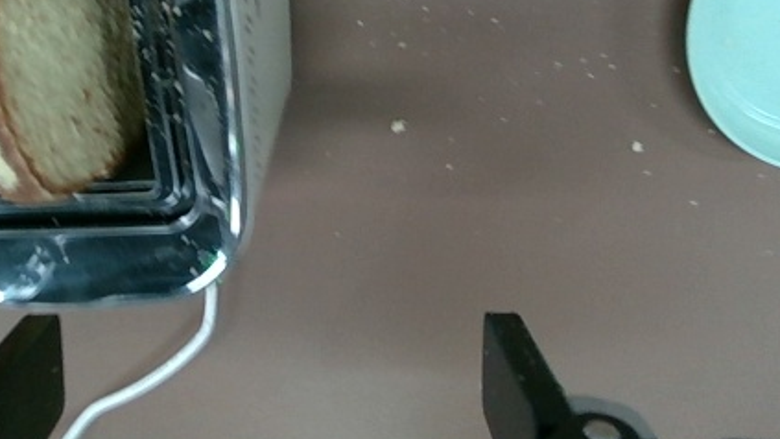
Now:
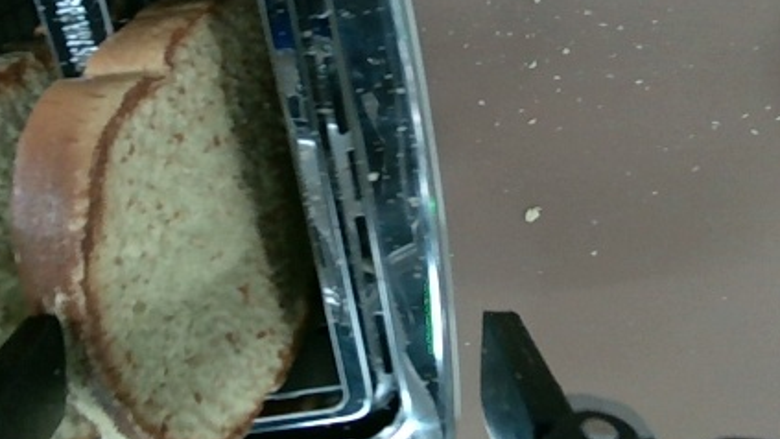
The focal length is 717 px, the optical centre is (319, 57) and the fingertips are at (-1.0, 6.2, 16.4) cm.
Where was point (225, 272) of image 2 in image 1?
[72, 73]
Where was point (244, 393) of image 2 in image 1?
[82, 163]
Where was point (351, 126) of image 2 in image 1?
out of view
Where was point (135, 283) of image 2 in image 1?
[14, 51]
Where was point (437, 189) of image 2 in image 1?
[235, 33]
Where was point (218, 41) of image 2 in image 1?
out of view
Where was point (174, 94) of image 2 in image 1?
out of view
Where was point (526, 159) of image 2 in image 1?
[395, 77]
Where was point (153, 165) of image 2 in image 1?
out of view
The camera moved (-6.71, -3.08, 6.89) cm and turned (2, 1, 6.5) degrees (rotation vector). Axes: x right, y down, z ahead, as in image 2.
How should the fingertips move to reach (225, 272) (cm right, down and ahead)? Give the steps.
Same point in image 1: (72, 73)
Lens distortion: small
With the camera's turn undone = (72, 73) rotated by (-2, -1, -6.5) degrees = (62, 127)
Disparity in x = 62 − 225 = -163 px
Pixels from centre = 62 − 319 = -257 px
Depth = (focal length × move right − pixels from centre × move ahead) ÷ disparity = (717 × (-6.71) − (-257) × 6.89) ÷ (-163) = (-4811.07 − (-1770.73)) ÷ (-163) = -3040.34 ÷ (-163) = 18.7 cm
Right of the camera = (x − centre x) × depth ÷ focal length = (225 − 319) × 18.7 ÷ 717 = -2.5 cm
Down from the camera = (y − centre y) × depth ÷ focal length = (272 − 57) × 18.7 ÷ 717 = 5.6 cm
Offset = (right, down, depth) − fingertips = (-2.5, 5.6, 18.7) − (-1.0, 6.2, 16.4) = (-1.5, -0.6, 2.3) cm
Between the fingers? no
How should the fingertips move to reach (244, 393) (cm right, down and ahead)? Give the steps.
Same point in image 1: (82, 163)
Lens distortion: small
With the camera's turn undone = (82, 163) rotated by (-2, -1, -6.5) degrees = (82, 217)
Disparity in y = 217 − 393 = -176 px
Pixels from centre = 217 − 57 = 160 px
Depth = (focal length × move down − pixels from centre × move ahead) ÷ disparity = (717 × (-3.08) − 160 × 6.89) ÷ (-176) = (-2208.36 − 1102.4) ÷ (-176) = -3310.76 ÷ (-176) = 18.8 cm
Right of the camera = (x − centre x) × depth ÷ focal length = (244 − 319) × 18.8 ÷ 717 = -2.0 cm
Down from the camera = (y − centre y) × depth ÷ focal length = (393 − 57) × 18.8 ÷ 717 = 8.8 cm
Offset = (right, down, depth) − fingertips = (-2.0, 8.8, 18.8) − (-1.0, 6.2, 16.4) = (-1.0, 2.6, 2.4) cm
Between the fingers? no
